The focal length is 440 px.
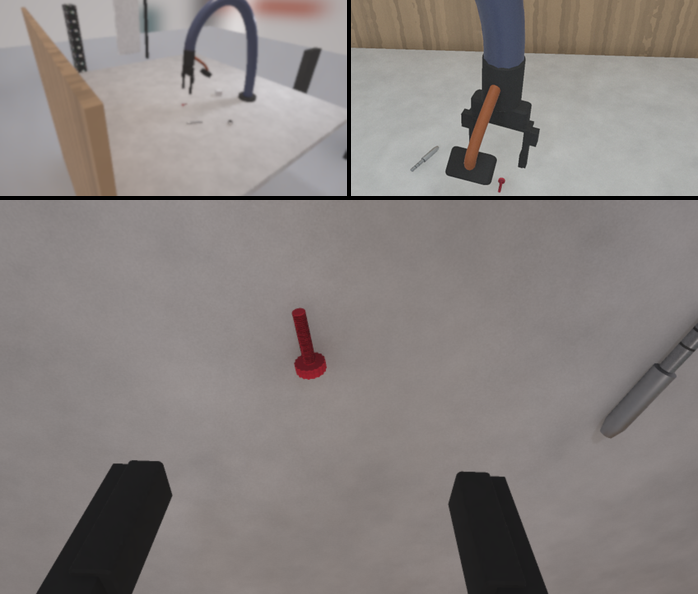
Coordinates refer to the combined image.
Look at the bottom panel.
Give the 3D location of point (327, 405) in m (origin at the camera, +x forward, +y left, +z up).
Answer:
(0.192, 0.009, -0.003)

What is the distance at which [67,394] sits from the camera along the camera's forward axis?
175 mm

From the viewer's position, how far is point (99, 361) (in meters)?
0.166

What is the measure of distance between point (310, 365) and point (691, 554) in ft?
1.100

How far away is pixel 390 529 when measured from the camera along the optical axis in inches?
10.36

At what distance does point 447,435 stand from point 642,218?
0.114m

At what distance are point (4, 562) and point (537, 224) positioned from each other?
314 mm

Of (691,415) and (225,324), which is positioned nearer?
(225,324)

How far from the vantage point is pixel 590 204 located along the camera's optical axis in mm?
144

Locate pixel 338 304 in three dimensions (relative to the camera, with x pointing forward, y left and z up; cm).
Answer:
(16.0, 0.4, 3.4)

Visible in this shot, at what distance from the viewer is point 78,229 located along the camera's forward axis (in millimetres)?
135

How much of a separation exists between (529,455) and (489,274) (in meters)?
0.112

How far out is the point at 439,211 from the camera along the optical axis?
0.464 ft

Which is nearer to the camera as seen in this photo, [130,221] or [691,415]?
[130,221]

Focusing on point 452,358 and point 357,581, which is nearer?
point 452,358

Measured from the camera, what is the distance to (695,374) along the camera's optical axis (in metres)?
0.201

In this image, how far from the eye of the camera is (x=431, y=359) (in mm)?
181
